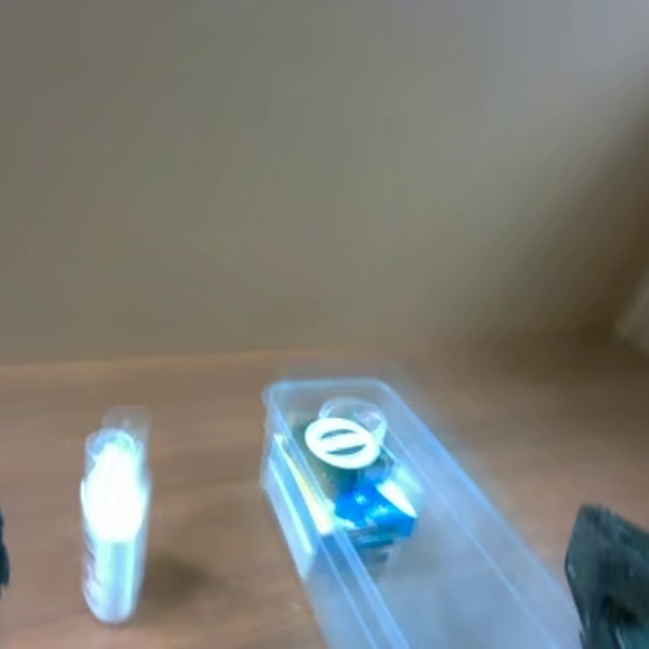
- Are my fingertips within 100 millimeters of the small white bottle?
- Nope.
- how far away is the container at [446, 586] from the camera in this shot
(Unit: millimetres)
- 480 millimeters.
- Work out how much the end effector should move sideways and vertically to point at the container at [446, 586]. (Unit: millimetres)
- Right by 128 millimeters, down by 332 millimeters.
